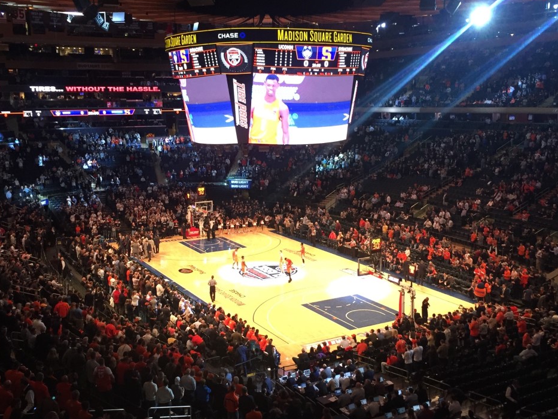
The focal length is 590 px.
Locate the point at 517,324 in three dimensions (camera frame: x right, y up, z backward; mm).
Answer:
(6067, -2919, -15016)

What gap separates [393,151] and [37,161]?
2252 cm

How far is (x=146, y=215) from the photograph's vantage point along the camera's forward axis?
3083 cm

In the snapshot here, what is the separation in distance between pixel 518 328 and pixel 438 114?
23.5 meters

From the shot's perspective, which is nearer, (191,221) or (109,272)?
(109,272)

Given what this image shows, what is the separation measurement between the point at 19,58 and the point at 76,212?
2008 centimetres

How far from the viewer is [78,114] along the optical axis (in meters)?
44.6

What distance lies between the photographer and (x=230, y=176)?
39520mm

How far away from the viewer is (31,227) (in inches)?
988

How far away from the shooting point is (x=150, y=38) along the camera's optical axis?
45137mm

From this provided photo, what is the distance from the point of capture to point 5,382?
8423mm

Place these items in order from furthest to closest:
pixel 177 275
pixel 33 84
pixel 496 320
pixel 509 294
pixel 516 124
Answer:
pixel 33 84 → pixel 516 124 → pixel 177 275 → pixel 509 294 → pixel 496 320

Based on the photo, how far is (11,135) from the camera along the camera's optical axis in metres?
40.9

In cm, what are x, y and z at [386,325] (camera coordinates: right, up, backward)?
(331, -356, -1810)

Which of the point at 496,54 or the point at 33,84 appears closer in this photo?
the point at 496,54

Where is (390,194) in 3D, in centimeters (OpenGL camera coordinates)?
(595, 78, -3124)

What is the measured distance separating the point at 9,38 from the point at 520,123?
3164cm

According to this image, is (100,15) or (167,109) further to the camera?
(167,109)

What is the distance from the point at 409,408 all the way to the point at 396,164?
24281 mm

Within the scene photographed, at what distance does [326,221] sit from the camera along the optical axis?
30123 millimetres

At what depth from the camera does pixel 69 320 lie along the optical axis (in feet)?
43.4

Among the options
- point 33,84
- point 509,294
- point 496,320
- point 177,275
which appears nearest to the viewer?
point 496,320

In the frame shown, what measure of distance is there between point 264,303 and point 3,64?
31.8 meters
